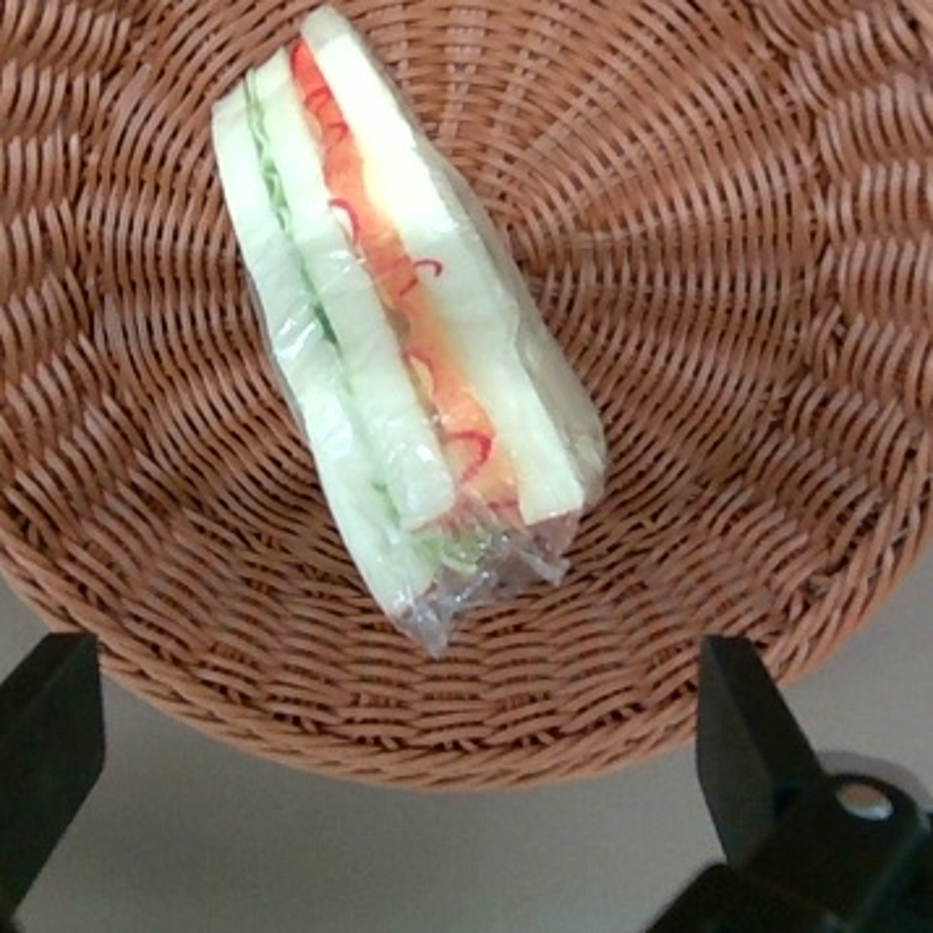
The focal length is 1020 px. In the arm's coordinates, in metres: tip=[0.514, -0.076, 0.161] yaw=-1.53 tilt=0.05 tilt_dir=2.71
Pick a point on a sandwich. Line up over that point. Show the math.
Sandwich: pixel (398, 314)
Spot straight below the gripper: (422, 564)
Offset right in the image ≈ -0.006 m
Offset up in the image ≈ 0.043 m
Image right, in the arm's axes = (cos(yaw), sin(yaw)) = (cos(-1.53), sin(-1.53)) = (0.041, -0.999)
Image up, in the arm's axes = (-sin(yaw), cos(yaw)) = (0.999, 0.041)
Move = offset right × image right + offset up × image up = -0.006 × (0.041, -0.999) + 0.043 × (0.999, 0.041) = (0.043, 0.008) m
Goal = tip + move = (0.514, -0.076) + (0.043, 0.008) = (0.557, -0.068) m
Length of the move = √(0.043² + 0.008²) = 0.044 m
Lined up before moving (within 0.02 m)? 0.044 ≥ 0.02, so no
